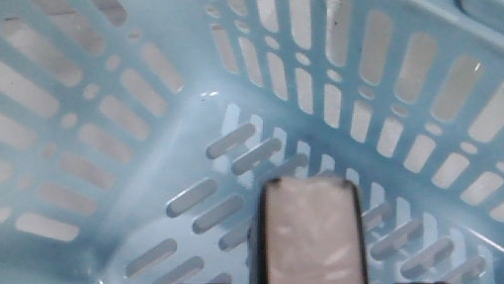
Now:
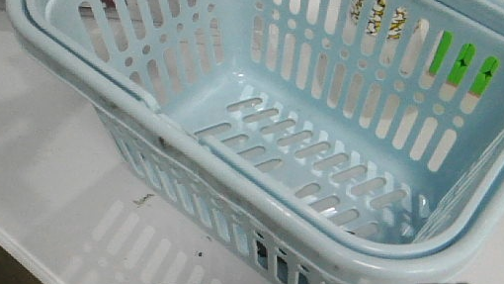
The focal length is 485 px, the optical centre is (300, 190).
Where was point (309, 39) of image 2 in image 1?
[305, 64]
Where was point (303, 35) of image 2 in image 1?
[294, 58]
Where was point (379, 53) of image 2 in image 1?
[430, 104]
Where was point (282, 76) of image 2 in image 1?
[276, 95]
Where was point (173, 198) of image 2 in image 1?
out of view
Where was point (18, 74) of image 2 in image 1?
out of view
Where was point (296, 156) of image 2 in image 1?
hidden
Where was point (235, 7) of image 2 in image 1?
[176, 18]
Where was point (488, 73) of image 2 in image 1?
out of view
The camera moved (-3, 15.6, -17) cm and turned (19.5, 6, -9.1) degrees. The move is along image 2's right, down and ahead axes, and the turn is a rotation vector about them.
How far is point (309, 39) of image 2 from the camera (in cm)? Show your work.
In image 1: (305, 64)
Lens distortion: small
With the camera's turn undone = (305, 64) rotated by (-19.5, -6, 9.1) degrees = (261, 230)
Shift in y = 230 - 39 = 191 px
Pixels from centre = 230 - 190 = 40 px
Depth = (focal length * move down - pixels from centre * move ahead) / shift = (485 * 15.6 - 40 * (-17)) / 191 = (7566 - (-680)) / 191 = 8246 / 191 = 43.2 cm
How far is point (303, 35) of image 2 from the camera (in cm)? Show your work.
In image 1: (294, 58)
Lens distortion: small
With the camera's turn undone = (294, 58) rotated by (-19.5, -6, 9.1) degrees = (251, 222)
Shift in y = 222 - 35 = 187 px
Pixels from centre = 222 - 190 = 32 px
Depth = (focal length * move down - pixels from centre * move ahead) / shift = (485 * 15.6 - 32 * (-17)) / 187 = (7566 - (-544)) / 187 = 8110 / 187 = 43.4 cm
